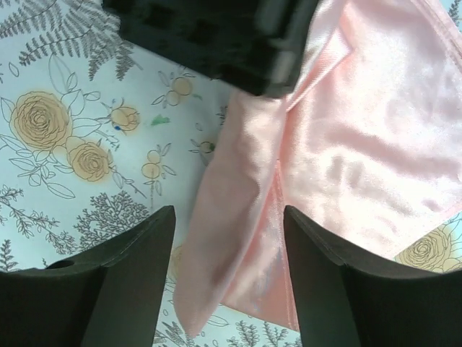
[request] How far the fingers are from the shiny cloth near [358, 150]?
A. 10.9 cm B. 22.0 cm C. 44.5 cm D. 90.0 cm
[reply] A
